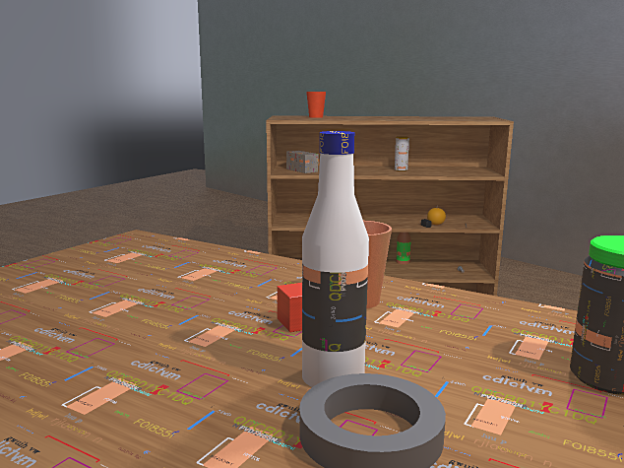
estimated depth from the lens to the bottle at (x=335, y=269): 0.510 metres
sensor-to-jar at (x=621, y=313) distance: 0.515 metres
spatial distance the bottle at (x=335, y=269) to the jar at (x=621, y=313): 0.252 metres
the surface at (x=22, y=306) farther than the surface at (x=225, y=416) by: 0.237 metres
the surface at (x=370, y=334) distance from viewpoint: 0.662 metres
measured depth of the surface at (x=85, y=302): 0.751 metres
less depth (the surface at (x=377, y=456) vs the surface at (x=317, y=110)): the surface at (x=377, y=456)
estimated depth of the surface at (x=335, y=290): 0.515 metres
